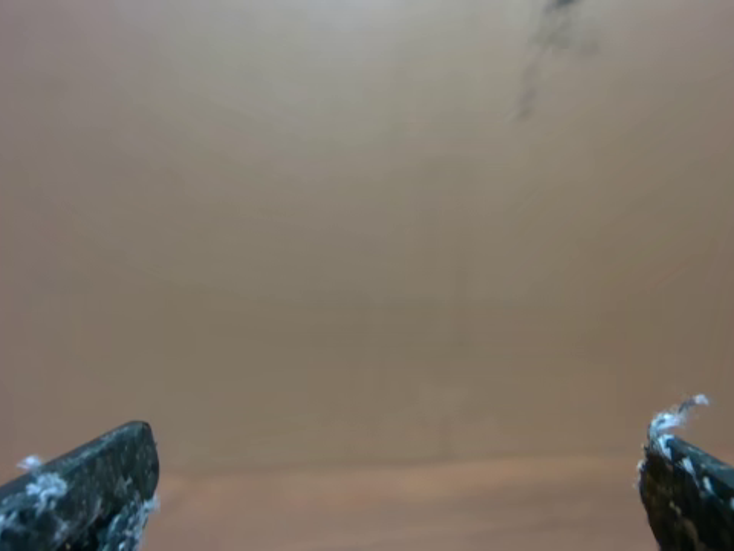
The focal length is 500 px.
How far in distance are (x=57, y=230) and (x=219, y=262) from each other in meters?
0.176

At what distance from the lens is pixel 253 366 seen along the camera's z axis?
0.656 meters

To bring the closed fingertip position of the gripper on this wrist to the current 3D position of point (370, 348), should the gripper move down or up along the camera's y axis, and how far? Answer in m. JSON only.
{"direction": "down", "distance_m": 0.066}

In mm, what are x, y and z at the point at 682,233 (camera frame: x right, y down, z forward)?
(513, -68, 764)

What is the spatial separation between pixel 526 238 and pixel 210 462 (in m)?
0.532

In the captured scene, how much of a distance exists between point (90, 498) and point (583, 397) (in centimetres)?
81.3

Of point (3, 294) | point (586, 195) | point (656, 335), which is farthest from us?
point (656, 335)

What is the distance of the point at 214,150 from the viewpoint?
605mm

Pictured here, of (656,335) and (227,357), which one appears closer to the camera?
(227,357)

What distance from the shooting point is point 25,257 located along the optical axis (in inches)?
22.95

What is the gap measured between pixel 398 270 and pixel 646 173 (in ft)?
1.375

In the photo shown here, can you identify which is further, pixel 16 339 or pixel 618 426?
pixel 618 426

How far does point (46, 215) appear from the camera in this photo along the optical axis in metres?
0.580

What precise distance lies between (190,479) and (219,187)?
370mm

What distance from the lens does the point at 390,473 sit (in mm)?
687

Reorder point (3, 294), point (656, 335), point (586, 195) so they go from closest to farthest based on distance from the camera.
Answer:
point (3, 294) → point (586, 195) → point (656, 335)

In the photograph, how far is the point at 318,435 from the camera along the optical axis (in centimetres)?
69.0

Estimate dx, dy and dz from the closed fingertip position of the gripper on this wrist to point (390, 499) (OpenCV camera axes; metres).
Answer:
(0.024, 0.252, 0.536)

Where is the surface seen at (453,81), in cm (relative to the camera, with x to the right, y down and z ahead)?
(11.5, -25.6, 65.1)

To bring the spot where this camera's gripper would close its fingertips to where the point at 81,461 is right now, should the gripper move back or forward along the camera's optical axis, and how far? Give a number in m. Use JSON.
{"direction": "back", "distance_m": 0.017}

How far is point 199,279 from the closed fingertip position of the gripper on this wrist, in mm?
571

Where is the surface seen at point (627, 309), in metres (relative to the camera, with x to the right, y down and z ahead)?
(0.420, 0.055, 0.766)

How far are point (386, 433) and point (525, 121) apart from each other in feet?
1.587

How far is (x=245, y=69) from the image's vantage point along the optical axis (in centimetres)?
59.7

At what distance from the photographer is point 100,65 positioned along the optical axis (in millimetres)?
567

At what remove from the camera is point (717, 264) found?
78.8 centimetres
